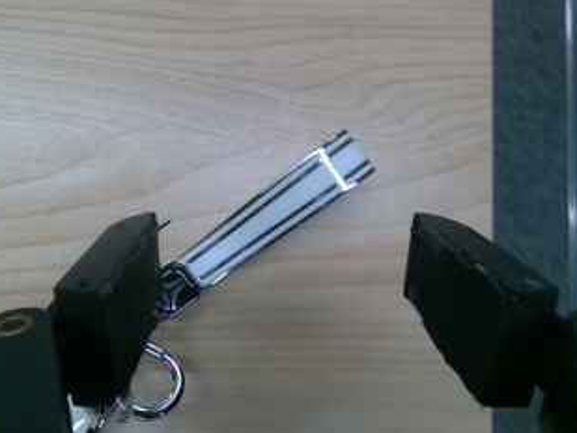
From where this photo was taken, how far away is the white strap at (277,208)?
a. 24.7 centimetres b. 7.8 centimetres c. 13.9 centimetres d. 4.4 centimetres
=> c.
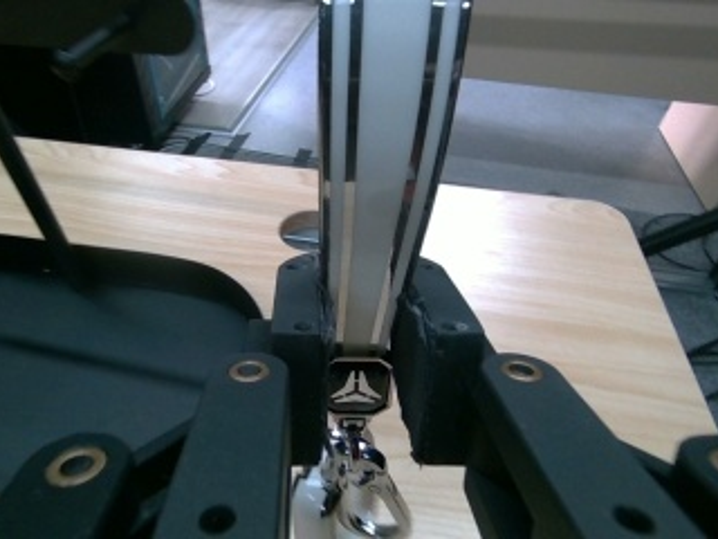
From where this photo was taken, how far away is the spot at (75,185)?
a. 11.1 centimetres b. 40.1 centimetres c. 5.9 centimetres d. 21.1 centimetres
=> b.
